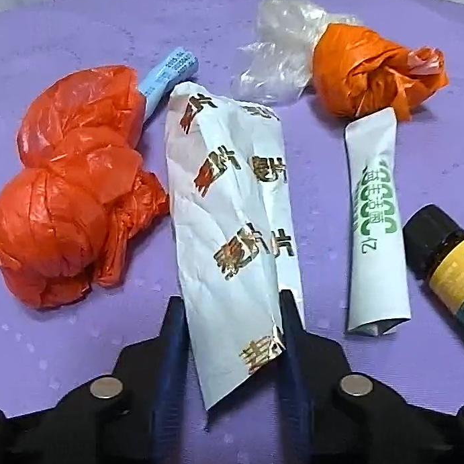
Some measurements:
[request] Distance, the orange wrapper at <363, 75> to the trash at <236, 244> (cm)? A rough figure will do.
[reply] 9 centimetres
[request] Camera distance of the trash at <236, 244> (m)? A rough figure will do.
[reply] 0.11 metres
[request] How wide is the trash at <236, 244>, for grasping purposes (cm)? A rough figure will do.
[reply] 4 centimetres
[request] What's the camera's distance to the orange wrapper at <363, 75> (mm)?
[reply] 156 millimetres
